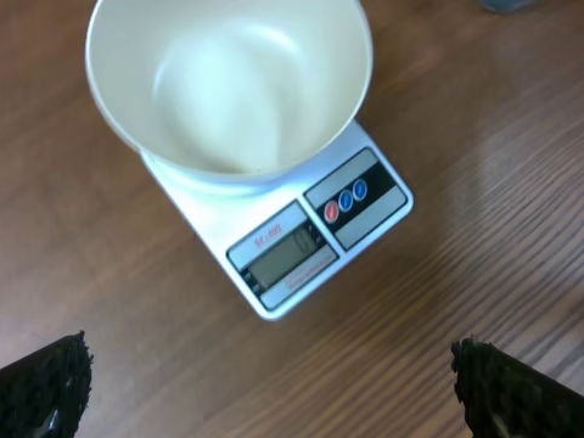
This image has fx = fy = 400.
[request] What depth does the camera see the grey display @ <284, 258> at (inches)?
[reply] 11.5
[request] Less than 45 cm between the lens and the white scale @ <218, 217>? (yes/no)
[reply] Yes
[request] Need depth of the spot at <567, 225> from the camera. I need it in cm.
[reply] 34.3
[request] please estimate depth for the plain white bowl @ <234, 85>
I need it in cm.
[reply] 29.6
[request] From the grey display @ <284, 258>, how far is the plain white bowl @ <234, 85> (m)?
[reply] 0.135
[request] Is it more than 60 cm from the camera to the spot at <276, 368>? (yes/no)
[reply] No
